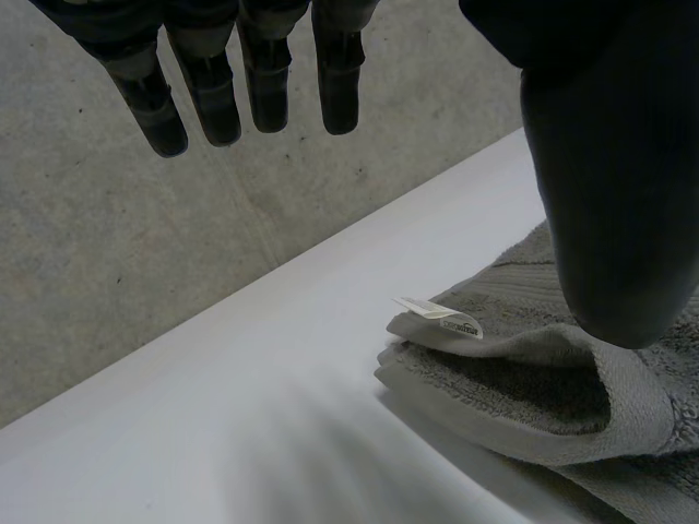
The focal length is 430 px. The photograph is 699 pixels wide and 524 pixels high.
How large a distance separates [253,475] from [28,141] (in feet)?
1.654

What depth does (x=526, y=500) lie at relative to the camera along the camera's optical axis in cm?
26.8

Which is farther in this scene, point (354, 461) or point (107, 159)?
point (107, 159)

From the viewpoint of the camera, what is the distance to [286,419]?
1.309 ft

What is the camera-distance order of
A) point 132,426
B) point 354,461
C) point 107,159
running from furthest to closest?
point 107,159 > point 132,426 > point 354,461

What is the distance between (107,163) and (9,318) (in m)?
0.241

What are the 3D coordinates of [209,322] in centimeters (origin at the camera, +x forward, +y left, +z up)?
(62.8, 20.7, -8.4)

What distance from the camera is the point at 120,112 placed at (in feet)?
1.901

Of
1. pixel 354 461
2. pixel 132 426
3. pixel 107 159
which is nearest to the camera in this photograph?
pixel 354 461

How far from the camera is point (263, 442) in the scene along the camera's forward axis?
1.258 feet

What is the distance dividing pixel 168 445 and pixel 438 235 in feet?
1.361

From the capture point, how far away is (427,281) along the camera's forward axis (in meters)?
0.515

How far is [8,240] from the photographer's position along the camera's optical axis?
54.7cm

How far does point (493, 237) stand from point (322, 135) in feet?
1.083

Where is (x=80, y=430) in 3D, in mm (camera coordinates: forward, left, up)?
(504, 321, -196)

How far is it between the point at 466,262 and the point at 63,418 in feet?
1.794

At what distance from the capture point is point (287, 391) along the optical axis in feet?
1.421

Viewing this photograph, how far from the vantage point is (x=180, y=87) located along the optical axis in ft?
1.980

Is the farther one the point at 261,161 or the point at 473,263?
the point at 261,161

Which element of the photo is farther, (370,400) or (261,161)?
(261,161)

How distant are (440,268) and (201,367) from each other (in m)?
0.319

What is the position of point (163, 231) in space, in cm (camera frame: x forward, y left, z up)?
(62.4, 27.3, 4.9)

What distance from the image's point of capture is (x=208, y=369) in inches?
20.36
